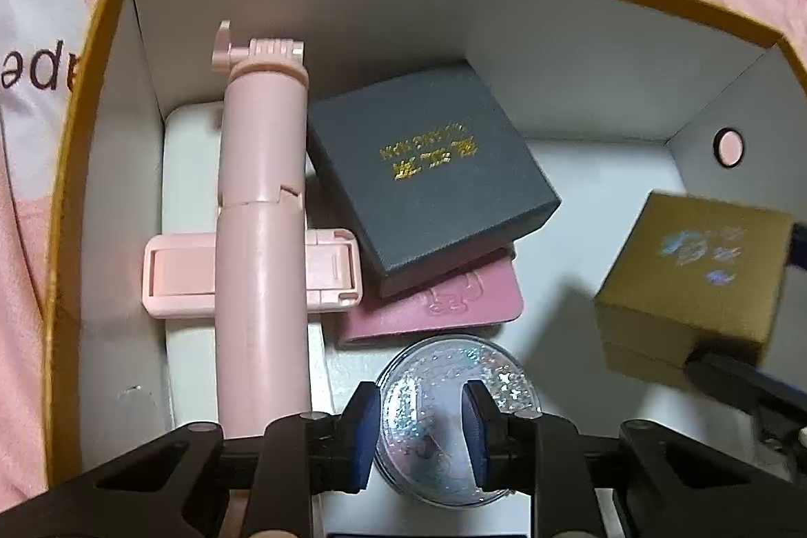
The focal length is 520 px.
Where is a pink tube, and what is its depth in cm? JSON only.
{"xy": [260, 179], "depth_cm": 14.2}
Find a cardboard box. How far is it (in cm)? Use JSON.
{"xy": [433, 179], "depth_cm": 17.8}
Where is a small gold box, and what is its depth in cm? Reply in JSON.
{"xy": [697, 273], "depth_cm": 14.3}
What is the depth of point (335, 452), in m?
0.09
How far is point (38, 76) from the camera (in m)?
0.15
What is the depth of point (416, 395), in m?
0.19
